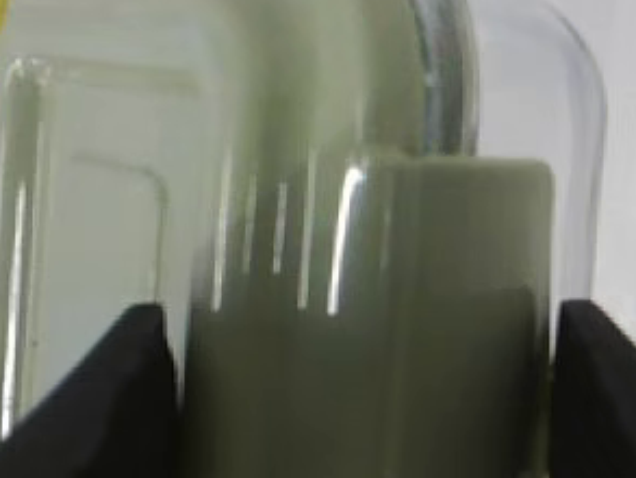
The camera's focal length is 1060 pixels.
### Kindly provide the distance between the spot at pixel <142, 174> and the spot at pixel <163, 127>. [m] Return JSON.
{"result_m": 0.007}

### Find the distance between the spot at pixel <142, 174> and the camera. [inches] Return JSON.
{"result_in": 4.7}

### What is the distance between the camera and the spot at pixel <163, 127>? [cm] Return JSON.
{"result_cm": 11.5}

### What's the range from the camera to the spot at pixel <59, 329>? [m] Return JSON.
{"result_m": 0.140}

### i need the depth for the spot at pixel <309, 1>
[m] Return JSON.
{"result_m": 0.099}

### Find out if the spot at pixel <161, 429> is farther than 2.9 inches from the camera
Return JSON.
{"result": true}

